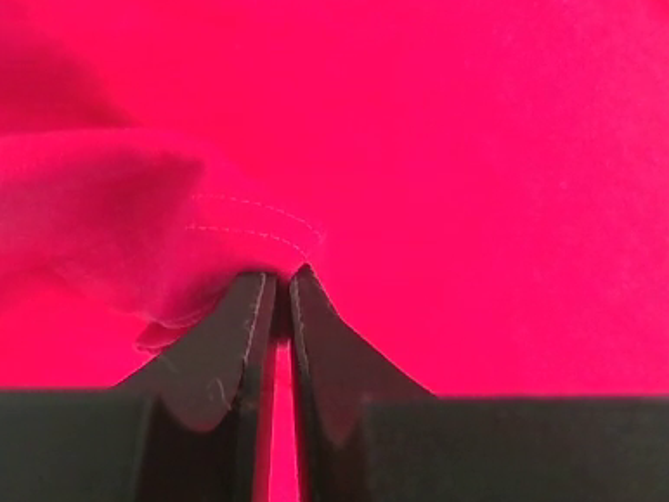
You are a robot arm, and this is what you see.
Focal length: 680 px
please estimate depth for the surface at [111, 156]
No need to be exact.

17 centimeters

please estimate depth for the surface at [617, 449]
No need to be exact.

3 centimeters

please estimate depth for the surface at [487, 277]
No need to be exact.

31 centimeters

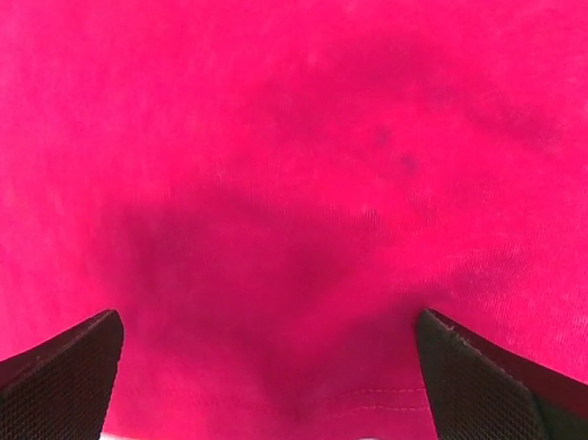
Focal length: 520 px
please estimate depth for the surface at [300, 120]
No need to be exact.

14 centimeters

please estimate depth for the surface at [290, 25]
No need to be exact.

14 centimeters

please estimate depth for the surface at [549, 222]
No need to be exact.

14 centimeters

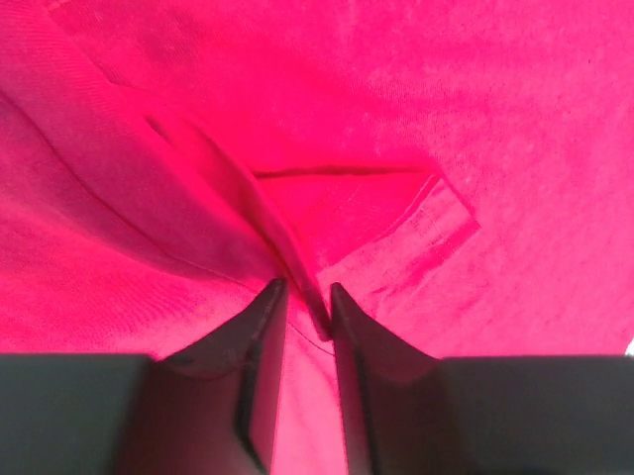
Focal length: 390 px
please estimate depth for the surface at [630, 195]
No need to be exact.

23 centimeters

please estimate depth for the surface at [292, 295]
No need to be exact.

16 centimeters

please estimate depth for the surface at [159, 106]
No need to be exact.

11 centimeters

